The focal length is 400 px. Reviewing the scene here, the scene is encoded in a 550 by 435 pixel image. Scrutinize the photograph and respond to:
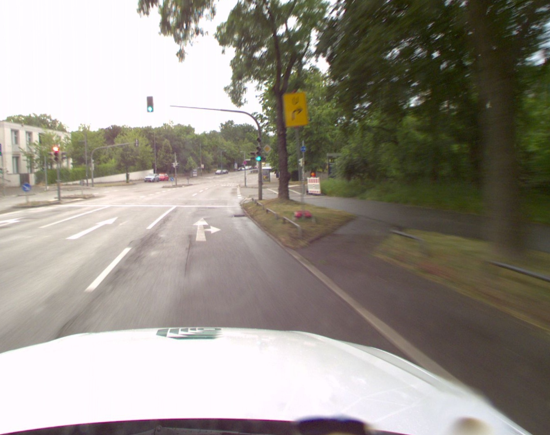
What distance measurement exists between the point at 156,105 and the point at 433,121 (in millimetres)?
14624

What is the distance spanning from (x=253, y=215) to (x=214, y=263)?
746 centimetres

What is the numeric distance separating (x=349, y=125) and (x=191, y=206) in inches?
391

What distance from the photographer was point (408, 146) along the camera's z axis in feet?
57.7

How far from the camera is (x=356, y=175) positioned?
23.0 metres

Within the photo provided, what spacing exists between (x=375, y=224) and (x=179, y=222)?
5.82 meters

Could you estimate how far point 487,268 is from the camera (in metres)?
5.62

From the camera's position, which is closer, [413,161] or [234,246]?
[234,246]

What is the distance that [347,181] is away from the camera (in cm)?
2491

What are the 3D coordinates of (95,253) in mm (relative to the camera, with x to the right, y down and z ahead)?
(-3528, 726, 7337)

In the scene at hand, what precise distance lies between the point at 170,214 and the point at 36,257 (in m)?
8.60

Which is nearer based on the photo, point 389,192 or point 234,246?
point 234,246

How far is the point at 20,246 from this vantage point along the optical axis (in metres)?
7.80

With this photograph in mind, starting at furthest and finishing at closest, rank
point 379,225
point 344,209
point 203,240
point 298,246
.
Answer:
1. point 344,209
2. point 379,225
3. point 203,240
4. point 298,246

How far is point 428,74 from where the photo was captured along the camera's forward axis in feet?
37.2

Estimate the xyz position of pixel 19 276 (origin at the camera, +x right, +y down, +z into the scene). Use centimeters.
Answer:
(-392, 94, 553)

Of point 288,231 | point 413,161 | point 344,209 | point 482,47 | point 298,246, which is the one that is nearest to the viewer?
point 482,47

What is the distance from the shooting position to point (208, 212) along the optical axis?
53.0 feet

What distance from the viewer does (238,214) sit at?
16.1 metres

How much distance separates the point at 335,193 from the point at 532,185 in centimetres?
1146

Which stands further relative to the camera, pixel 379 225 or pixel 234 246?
pixel 379 225

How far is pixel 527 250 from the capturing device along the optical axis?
23.7 feet

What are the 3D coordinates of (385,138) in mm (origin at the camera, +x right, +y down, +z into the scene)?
(7065, -5350, 28851)
